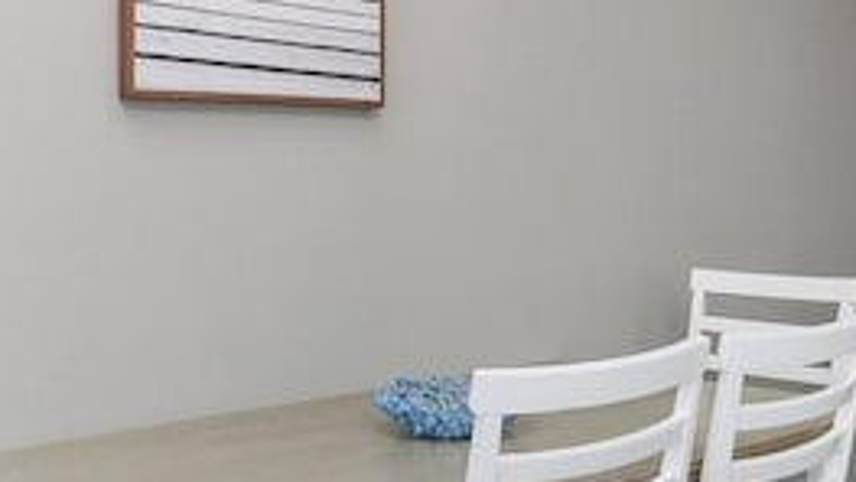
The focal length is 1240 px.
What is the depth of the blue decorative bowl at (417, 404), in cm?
199.6
